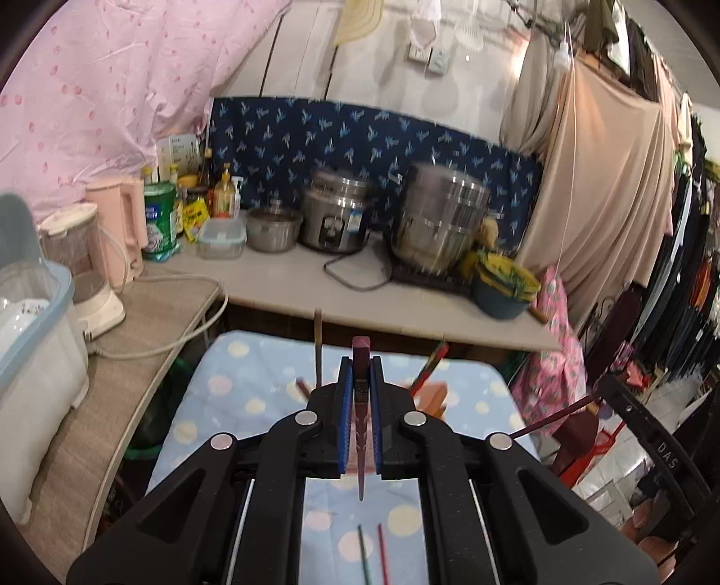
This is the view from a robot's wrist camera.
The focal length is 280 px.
### At what distance from the camera does the orange holder appear? In cm, please.
38.4

### Give the depth of point x=528, y=285 relative to the camera. In cm, please.
76.9

### dotted blue cloth visible? Reply YES or NO.
YES.

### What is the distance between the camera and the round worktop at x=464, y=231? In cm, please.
Not in this picture.

